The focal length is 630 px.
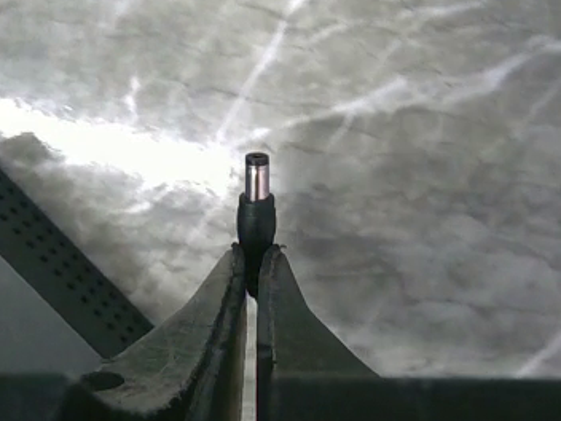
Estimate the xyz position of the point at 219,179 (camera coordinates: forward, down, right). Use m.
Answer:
(0.165, -0.008, -0.016)

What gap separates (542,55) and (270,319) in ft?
0.30

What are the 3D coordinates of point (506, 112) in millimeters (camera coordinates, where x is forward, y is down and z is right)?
(149, -23, 54)

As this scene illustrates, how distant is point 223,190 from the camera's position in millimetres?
166

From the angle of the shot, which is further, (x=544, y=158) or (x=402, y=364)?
(x=402, y=364)

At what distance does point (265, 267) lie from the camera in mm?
132

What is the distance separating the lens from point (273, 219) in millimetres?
141

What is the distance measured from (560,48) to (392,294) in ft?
0.24

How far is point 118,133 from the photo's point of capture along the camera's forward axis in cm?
16.4

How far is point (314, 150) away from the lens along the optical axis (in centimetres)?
15.9

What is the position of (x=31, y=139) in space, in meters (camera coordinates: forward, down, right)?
(0.169, -0.019, -0.068)

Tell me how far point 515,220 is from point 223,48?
84 millimetres

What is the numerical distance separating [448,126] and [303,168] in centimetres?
3.7

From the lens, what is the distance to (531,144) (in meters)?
0.15

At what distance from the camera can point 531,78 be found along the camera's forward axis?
145 millimetres

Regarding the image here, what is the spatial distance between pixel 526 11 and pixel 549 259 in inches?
2.43

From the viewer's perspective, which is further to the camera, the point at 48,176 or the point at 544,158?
the point at 48,176

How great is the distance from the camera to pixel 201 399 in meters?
0.07

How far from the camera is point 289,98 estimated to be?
0.15 meters

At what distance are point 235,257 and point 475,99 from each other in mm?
68
